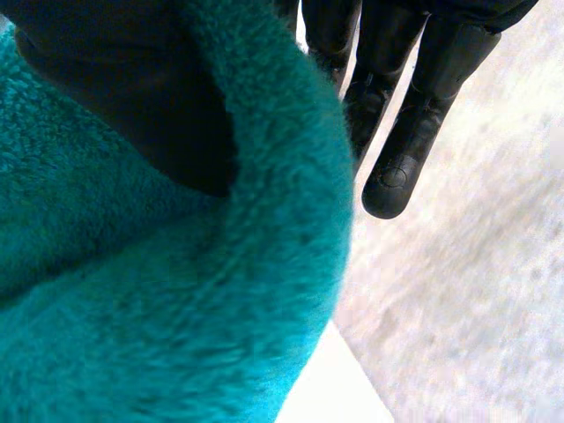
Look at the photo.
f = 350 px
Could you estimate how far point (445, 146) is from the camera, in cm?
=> About 68.4 cm from the camera.
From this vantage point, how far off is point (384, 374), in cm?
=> Depth: 65.1 cm.
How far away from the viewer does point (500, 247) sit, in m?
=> 0.589 m.
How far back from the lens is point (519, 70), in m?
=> It's about 0.636 m away.
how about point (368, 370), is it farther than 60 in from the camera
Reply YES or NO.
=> NO
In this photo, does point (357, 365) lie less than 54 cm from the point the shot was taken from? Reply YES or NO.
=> NO
